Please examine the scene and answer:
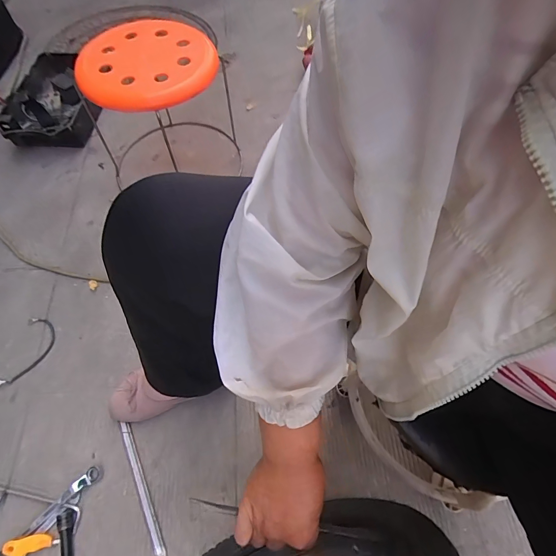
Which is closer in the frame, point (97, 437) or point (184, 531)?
point (184, 531)

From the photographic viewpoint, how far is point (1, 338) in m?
0.737

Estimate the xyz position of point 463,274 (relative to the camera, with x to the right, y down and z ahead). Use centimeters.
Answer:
(10.9, -0.2, 20.7)

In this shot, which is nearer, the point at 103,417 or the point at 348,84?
the point at 348,84

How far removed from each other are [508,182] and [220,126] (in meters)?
0.997

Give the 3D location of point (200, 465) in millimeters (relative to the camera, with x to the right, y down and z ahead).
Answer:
(-139, 333, 627)

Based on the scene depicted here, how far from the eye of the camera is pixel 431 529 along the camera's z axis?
1.405ft

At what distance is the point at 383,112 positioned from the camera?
16.7 cm

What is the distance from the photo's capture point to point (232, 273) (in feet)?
1.002

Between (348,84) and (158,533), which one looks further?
(158,533)

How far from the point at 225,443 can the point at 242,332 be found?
415 millimetres

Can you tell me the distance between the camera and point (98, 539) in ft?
1.923

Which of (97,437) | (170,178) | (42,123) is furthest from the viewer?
(42,123)

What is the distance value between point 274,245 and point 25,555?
2.269 ft

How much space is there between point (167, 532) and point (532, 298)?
0.662m

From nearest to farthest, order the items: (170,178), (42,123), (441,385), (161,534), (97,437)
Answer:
(441,385) → (170,178) → (161,534) → (97,437) → (42,123)

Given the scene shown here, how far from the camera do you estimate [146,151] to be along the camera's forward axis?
100.9 centimetres

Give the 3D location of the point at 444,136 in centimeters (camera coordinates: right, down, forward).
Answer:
(7.8, -6.7, 16.6)

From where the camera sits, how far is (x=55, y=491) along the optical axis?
0.616 m

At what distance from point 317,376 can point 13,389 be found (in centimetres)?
69.2

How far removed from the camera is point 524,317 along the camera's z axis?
7.29 inches

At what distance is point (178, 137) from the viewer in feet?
3.406

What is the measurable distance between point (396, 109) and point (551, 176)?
0.233 ft
